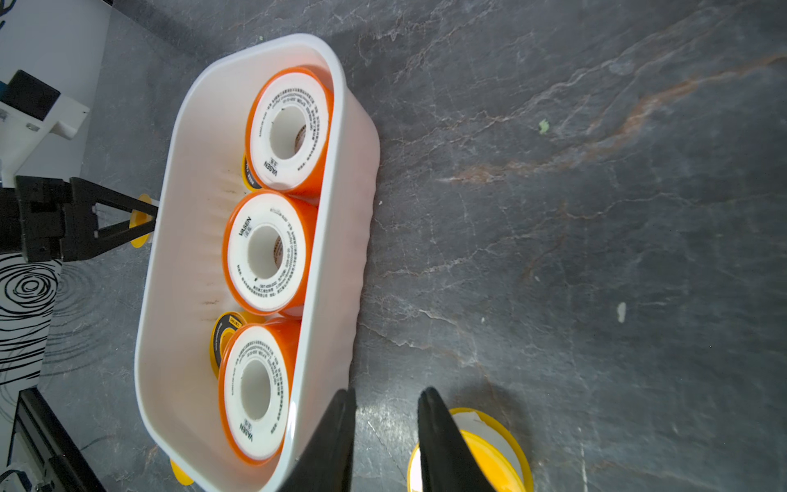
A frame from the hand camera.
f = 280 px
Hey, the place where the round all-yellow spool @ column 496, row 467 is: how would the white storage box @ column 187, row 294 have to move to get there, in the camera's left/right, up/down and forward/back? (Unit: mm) 214mm to the right / 54mm down / 105mm back.
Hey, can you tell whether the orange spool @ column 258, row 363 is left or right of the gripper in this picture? Left.
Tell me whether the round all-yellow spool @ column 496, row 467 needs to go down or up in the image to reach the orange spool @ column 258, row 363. Up.
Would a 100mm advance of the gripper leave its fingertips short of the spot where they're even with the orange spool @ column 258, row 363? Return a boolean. False
